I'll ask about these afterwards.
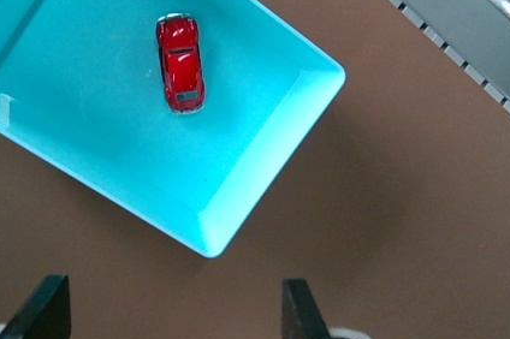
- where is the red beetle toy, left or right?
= left
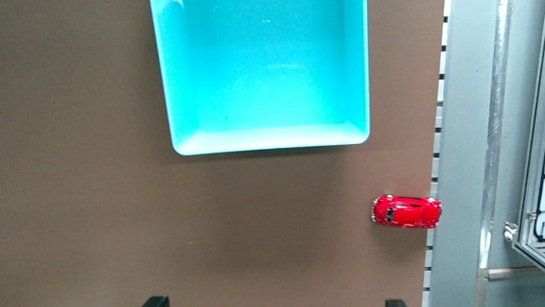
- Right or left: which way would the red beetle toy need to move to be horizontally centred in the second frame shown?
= left
